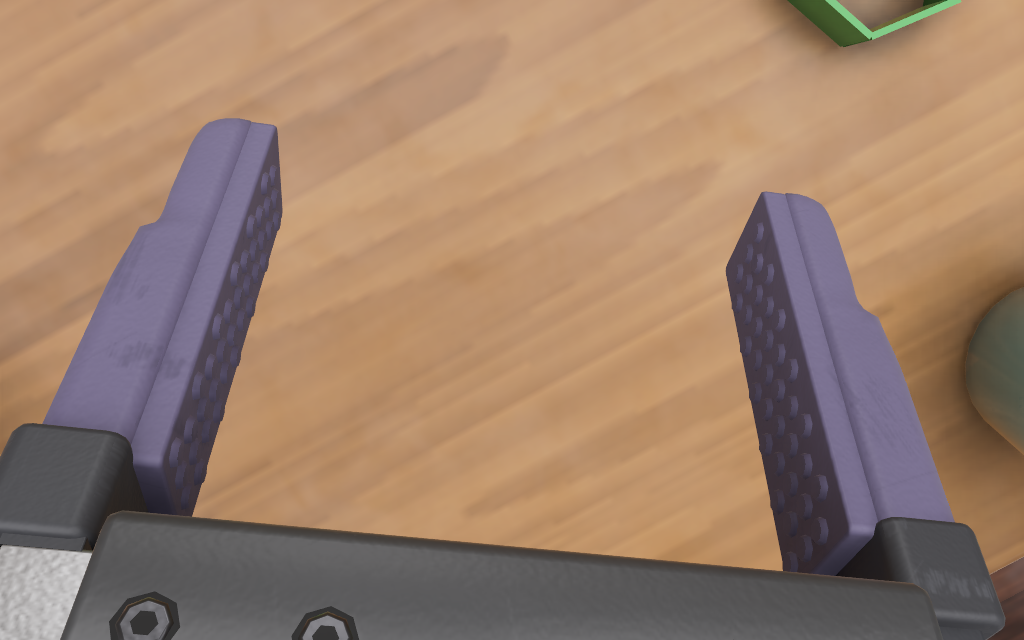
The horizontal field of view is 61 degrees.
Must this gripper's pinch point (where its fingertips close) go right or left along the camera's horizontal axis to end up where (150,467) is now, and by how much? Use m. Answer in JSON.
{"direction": "left", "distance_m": 0.036}

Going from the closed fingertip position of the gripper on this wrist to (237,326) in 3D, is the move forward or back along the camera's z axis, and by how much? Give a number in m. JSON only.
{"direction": "back", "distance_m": 0.023}

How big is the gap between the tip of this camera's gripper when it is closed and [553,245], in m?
0.160

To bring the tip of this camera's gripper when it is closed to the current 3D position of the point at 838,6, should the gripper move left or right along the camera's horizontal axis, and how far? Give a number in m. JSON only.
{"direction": "right", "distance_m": 0.097}

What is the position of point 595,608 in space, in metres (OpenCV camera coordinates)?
(0.007, 0.023, 0.069)

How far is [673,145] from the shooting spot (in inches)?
11.21

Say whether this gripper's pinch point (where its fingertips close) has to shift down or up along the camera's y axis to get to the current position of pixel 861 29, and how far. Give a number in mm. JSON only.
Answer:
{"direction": "up", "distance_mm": 70}

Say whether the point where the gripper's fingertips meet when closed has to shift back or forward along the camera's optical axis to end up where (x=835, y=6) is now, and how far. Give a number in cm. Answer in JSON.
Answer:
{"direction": "forward", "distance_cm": 13.1}

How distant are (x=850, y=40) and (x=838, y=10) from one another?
0.016 meters

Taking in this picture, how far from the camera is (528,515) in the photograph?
30.7 centimetres

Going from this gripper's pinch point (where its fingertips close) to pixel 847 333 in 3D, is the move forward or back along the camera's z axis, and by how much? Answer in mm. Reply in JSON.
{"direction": "back", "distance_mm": 22}

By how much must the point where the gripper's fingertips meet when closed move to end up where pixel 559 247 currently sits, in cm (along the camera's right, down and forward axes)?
(1.5, -0.6, 16.0)

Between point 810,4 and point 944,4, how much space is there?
3.9 centimetres

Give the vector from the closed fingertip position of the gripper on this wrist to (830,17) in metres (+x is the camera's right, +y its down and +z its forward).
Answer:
(0.097, -0.076, 0.138)

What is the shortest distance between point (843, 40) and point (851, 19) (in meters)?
0.015

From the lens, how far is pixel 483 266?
0.288 m

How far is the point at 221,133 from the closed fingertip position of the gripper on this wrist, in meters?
0.042

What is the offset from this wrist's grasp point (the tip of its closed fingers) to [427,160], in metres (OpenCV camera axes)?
(-0.028, -0.034, 0.151)

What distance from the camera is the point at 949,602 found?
0.084 meters

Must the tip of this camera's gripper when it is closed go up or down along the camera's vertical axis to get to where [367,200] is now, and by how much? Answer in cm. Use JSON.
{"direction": "up", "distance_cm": 2.1}
